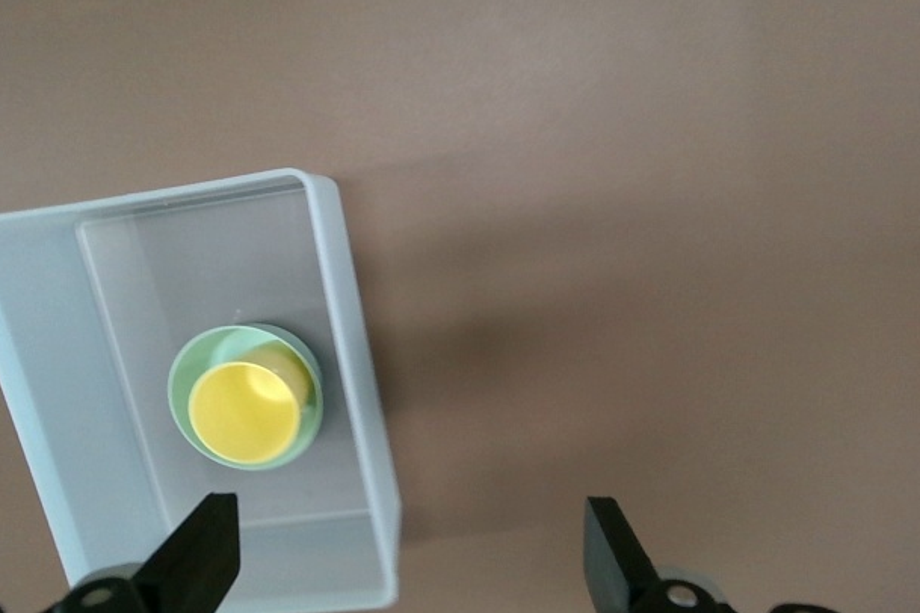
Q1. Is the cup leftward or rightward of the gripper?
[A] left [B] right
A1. A

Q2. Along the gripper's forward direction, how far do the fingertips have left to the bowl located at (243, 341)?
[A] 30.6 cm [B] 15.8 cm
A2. A

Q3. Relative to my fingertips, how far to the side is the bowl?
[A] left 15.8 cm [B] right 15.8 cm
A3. A

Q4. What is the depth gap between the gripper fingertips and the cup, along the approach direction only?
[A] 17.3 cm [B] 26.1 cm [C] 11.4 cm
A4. B

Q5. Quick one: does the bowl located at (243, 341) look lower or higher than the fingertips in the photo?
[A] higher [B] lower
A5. A

